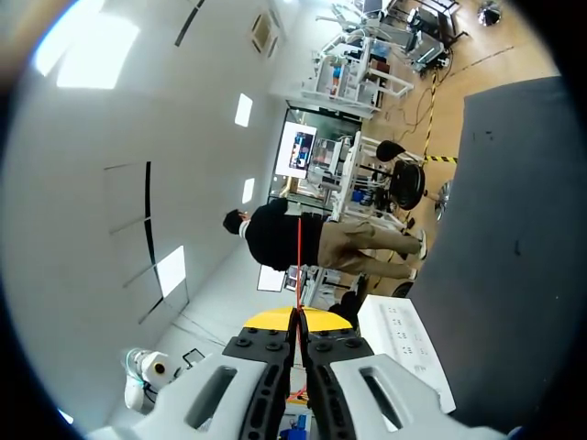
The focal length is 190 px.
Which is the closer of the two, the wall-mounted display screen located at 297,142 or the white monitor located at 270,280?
wall-mounted display screen
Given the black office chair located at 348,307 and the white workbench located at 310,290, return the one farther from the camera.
white workbench
